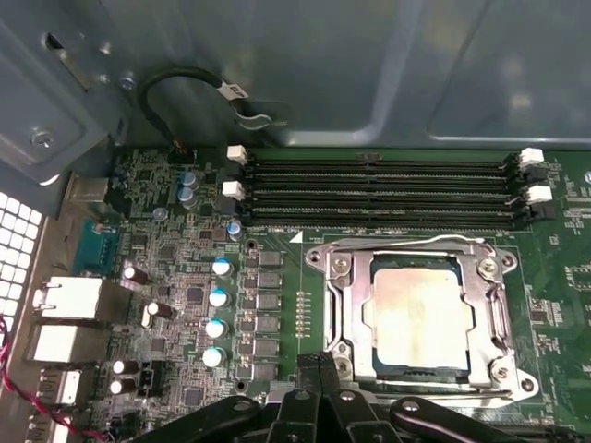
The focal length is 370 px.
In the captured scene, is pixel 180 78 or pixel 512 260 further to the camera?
pixel 512 260

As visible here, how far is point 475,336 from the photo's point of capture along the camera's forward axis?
160mm

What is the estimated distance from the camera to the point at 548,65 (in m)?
0.14

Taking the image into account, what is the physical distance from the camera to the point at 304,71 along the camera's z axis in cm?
15.6

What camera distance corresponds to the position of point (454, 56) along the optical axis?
142 millimetres

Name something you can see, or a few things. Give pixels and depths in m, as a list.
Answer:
- cpu [421,314]: 0.163 m

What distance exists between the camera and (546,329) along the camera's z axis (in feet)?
0.55

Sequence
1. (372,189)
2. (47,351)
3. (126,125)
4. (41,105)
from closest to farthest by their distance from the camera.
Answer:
(41,105), (47,351), (126,125), (372,189)

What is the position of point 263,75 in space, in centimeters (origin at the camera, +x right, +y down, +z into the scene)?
(-1.3, -6.5, 15.8)

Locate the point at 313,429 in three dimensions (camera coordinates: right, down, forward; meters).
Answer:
(0.005, 0.050, 0.088)

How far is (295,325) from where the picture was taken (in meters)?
0.17

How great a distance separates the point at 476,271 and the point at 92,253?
185mm

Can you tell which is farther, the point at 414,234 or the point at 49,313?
the point at 414,234

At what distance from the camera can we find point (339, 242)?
18.2cm

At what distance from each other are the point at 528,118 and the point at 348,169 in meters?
0.09

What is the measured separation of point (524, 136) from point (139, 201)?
0.21 m

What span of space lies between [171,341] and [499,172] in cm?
18.5

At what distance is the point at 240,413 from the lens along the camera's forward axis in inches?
3.93
